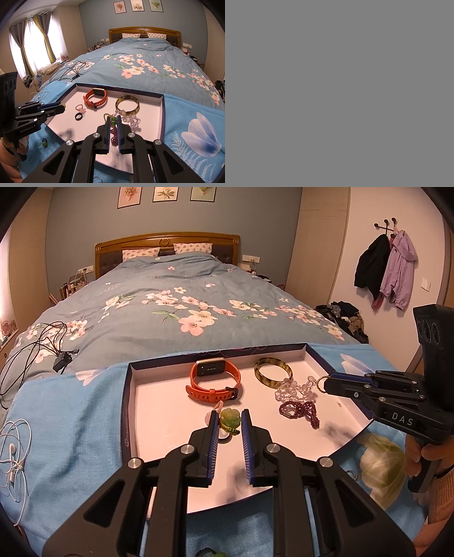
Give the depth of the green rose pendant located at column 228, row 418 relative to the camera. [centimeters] roughly 12 centimetres
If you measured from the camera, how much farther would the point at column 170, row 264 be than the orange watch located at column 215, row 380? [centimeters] roughly 116 centimetres
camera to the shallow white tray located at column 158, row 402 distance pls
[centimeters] roughly 20 centimetres
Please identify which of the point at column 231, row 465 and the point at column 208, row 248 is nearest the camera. the point at column 231, row 465
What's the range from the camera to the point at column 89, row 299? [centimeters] roughly 69 centimetres
